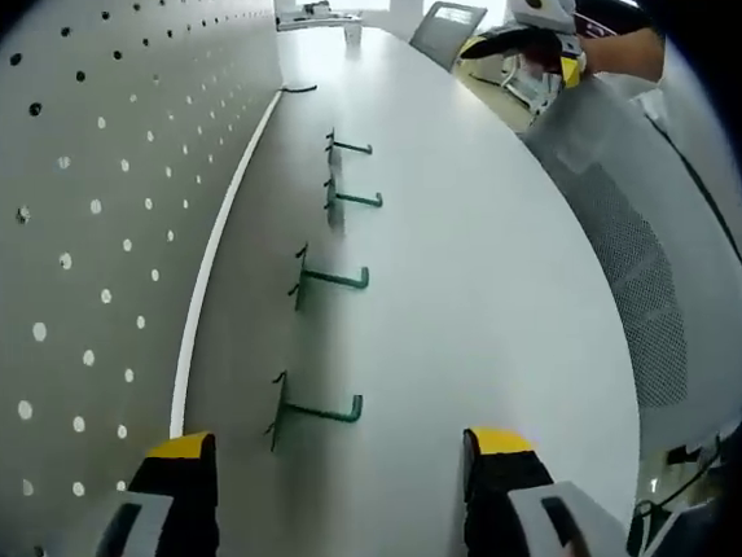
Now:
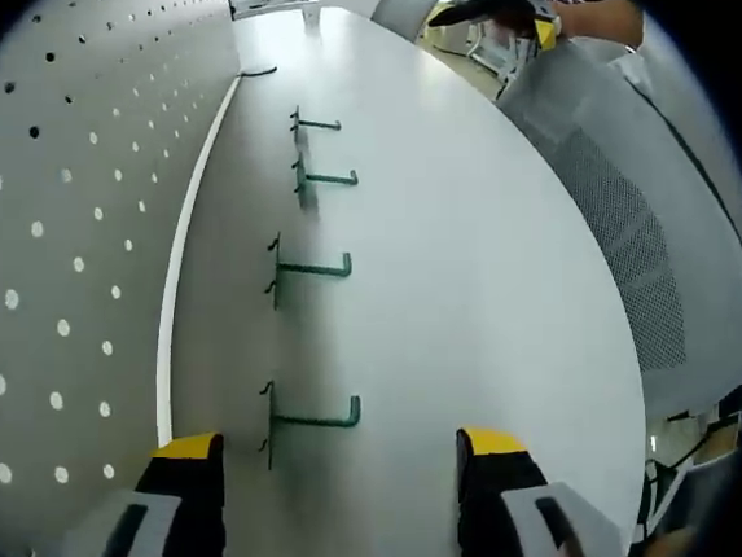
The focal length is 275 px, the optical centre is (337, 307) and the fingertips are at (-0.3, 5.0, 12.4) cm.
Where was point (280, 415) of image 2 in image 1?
[289, 403]
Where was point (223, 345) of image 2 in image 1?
[244, 336]
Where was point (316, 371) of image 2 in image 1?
[327, 368]
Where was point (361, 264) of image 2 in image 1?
[378, 279]
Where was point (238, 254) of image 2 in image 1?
[268, 258]
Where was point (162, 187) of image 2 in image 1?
[205, 188]
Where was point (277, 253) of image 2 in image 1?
[303, 260]
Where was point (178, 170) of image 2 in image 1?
[219, 176]
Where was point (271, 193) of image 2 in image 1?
[303, 204]
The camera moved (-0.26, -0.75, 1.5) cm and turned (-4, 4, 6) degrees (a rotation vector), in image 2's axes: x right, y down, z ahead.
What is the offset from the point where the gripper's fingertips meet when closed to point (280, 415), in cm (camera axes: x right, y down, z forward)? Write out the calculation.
In image 1: (289, 403)
Lens distortion: small
With the camera's turn undone = (289, 403) rotated by (4, -4, -6) degrees = (280, 388)
Disparity in y = 388 − 415 = -27 px
Pixels from centre = 388 − 307 = 81 px
Depth = (focal length × move down − pixels from centre × move ahead) ÷ disparity = (275 × (-0.75) − 81 × 1.5) ÷ (-27) = (-206.25 − 121.5) ÷ (-27) = -327.75 ÷ (-27) = 12.1 cm
Right of the camera ≈ -2.7 cm
Down from the camera ≈ 5.1 cm
From the fingertips = (right, down, depth) − fingertips = (-2.7, 5.1, 12.1) − (-0.3, 5.0, 12.4) = (-2.4, 0.1, -0.3) cm
Between the fingers? maybe
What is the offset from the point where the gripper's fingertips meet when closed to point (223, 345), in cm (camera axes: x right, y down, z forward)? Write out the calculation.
In image 1: (244, 336)
Lens distortion: small
With the camera's turn undone = (244, 336) rotated by (4, -4, -6) degrees = (225, 328)
Disparity in y = 328 − 345 = -17 px
Pixels from centre = 328 − 307 = 21 px
Depth = (focal length × move down − pixels from centre × move ahead) ÷ disparity = (275 × (-0.75) − 21 × 1.5) ÷ (-17) = (-206.25 − 31.5) ÷ (-17) = -237.75 ÷ (-17) = 14.0 cm
Right of the camera ≈ -6.2 cm
Down from the camera ≈ 2.0 cm
From the fingertips = (right, down, depth) − fingertips = (-6.2, 2.0, 14.0) − (-0.3, 5.0, 12.4) = (-5.9, -3.0, 1.6) cm
Between the fingers? no
